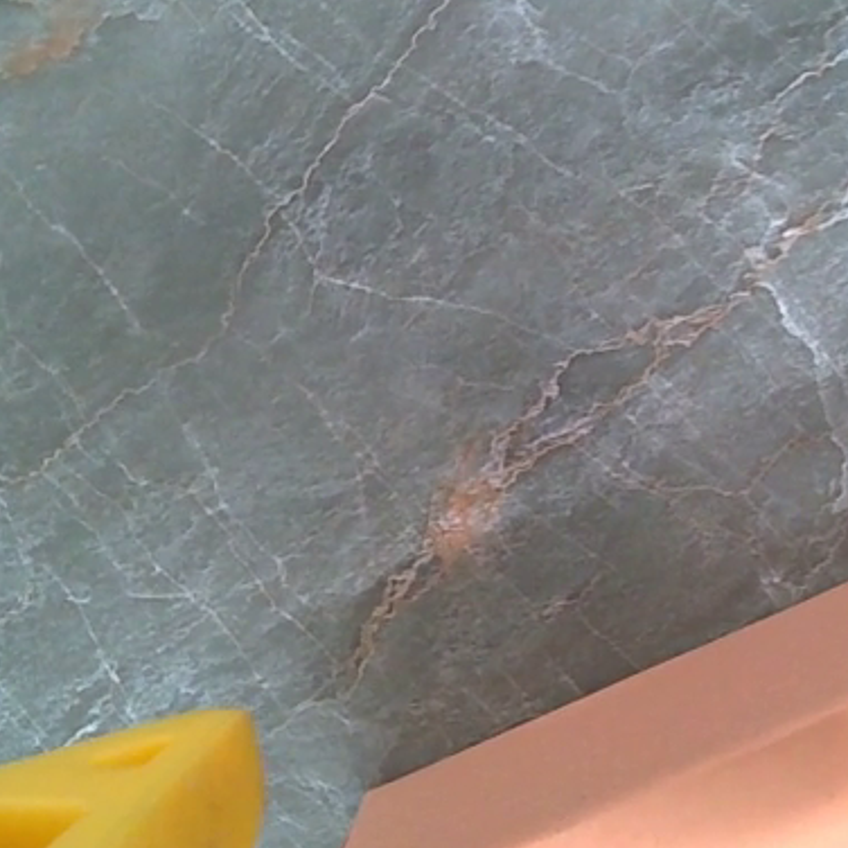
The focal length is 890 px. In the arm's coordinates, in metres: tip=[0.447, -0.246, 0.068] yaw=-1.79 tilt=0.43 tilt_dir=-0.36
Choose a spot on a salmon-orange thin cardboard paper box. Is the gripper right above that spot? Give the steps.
Salmon-orange thin cardboard paper box: at (670, 817)
Where the gripper would land: (540, 627)
Gap right in the picture ≈ 0.014 m
Gap up in the picture ≈ -0.013 m
Picture right, in the arm's axes = (cos(yaw), sin(yaw)) = (cos(-1.79), sin(-1.79)) = (-0.217, -0.976)
Picture up, in the arm's axes = (-sin(yaw), cos(yaw)) = (0.976, -0.217)
Move = gap right · picture right + gap up · picture up = 0.014 · (-0.217, -0.976) + (-0.013) · (0.976, -0.217) = (-0.016, -0.011) m
Target = tip + move = (0.447, -0.246) + (-0.016, -0.011) = (0.431, -0.257) m
Length of the move = √((-0.016)² + (-0.011)²) = 0.019 m
Lined up (within 0.02 m)? 0.019 < 0.02, so yes
